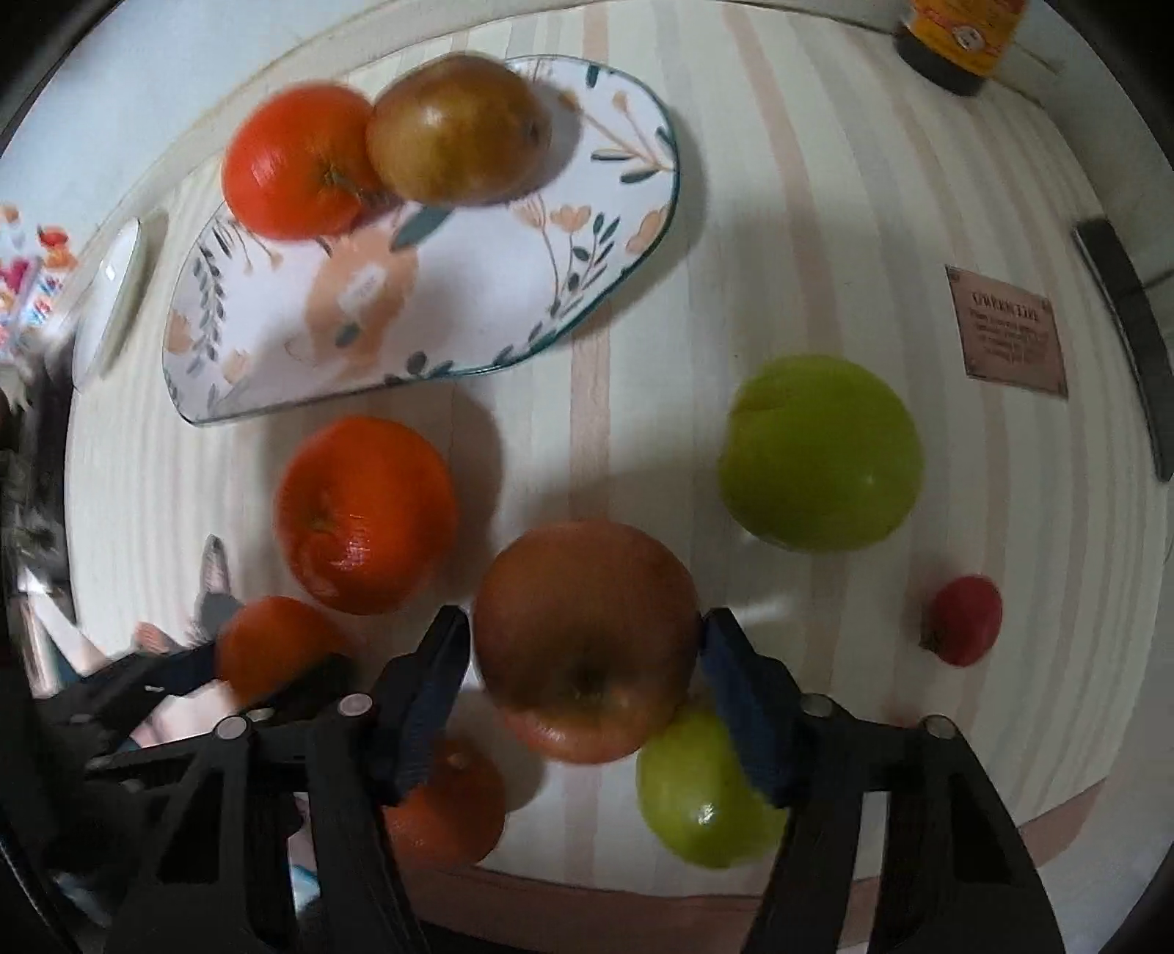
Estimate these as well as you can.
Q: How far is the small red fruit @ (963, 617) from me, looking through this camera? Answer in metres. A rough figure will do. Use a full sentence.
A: The small red fruit @ (963, 617) is at a depth of 0.11 metres.
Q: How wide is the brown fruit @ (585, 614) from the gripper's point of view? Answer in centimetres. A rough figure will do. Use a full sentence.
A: The span of the brown fruit @ (585, 614) from edge to edge is 6 centimetres.
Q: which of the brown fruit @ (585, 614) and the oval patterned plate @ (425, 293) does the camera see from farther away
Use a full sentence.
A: Of the brown fruit @ (585, 614) and the oval patterned plate @ (425, 293), the more distant from the viewpoint is the oval patterned plate.
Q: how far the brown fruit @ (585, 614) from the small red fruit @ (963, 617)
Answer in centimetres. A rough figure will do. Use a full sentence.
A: Between the brown fruit @ (585, 614) and the small red fruit @ (963, 617), the distance is 12 centimetres.
